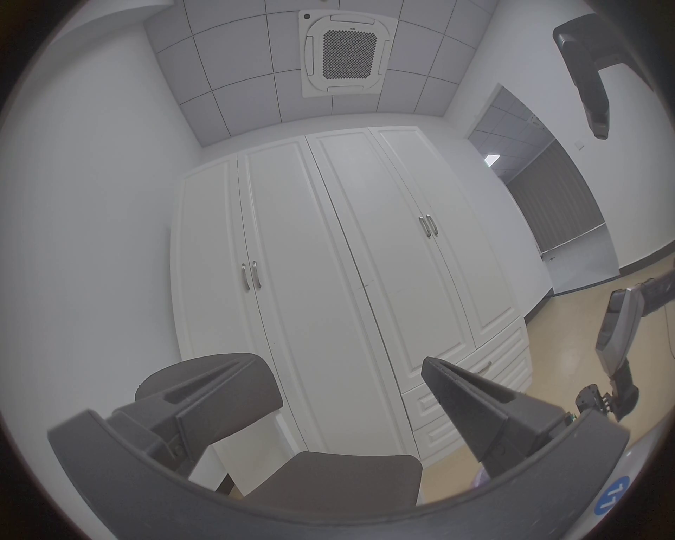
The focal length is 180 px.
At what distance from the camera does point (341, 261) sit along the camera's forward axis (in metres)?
0.704

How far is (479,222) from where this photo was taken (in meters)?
0.823

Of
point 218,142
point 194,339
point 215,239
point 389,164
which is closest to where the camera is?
point 194,339

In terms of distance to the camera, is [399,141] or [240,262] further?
[399,141]

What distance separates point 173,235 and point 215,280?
1.190 feet

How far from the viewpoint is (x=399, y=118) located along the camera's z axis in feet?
6.184

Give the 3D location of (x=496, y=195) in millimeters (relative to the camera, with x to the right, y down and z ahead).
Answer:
(1921, -911, 1660)

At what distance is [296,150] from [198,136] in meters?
1.633

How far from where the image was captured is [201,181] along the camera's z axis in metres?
0.770

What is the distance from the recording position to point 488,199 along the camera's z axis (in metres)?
1.612

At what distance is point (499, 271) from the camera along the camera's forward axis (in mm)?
756

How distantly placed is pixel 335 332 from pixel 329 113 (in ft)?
7.800

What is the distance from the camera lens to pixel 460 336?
25.91 inches

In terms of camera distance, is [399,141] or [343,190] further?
[399,141]

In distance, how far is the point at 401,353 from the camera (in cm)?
62.8

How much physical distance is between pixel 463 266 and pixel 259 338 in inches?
36.24

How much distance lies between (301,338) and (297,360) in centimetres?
8.0

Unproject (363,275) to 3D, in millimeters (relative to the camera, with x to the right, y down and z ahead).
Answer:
(99, 17, 697)

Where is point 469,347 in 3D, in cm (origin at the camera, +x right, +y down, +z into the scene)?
(57.4, 33.3, 64.6)

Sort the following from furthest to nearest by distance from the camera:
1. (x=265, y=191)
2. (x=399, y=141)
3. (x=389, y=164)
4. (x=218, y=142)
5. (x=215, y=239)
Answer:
(x=218, y=142) > (x=399, y=141) > (x=389, y=164) > (x=265, y=191) > (x=215, y=239)

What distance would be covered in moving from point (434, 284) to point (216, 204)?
1048mm

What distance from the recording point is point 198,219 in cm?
71.2

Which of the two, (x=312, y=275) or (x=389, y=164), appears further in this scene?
(x=389, y=164)
